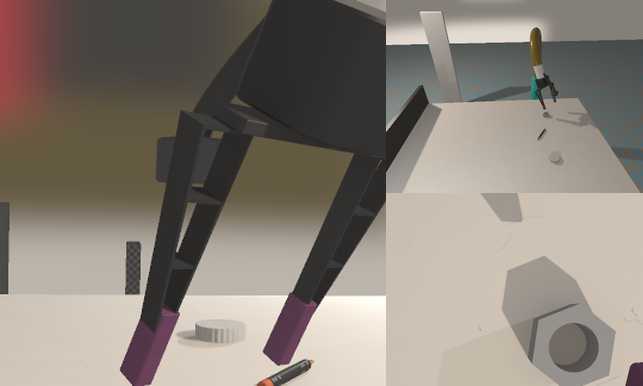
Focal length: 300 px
I'd like the distance from the camera to the nut at (591, 357). Measure in cm. Answer: It's 13.1 centimeters away.
depth of pixel (410, 366)
Measure in cm. Answer: It's 13.7 centimeters away.
How much distance separates the camera from pixel (541, 300)? Measure in cm. Answer: Roughly 14.3 centimeters.
Give me the range from the camera to pixel (427, 261). Measure in cm. Answer: Estimated at 14.1 centimeters.
What's the distance from my viewpoint to pixel (631, 284)? Measure in cm. Answer: I'd estimate 14.6 centimeters.
Where along the depth axis is pixel (528, 354), counting from the camera? Measure in cm. Answer: Somewhere near 13.8 centimeters.
Determine whether pixel (435, 294) is positioned at a distance of less than 7 centimeters from the camera. Answer: no
i need the depth for pixel (468, 334)
Measure in cm. Answer: Pixel (468, 334) sits about 14.0 centimeters away.
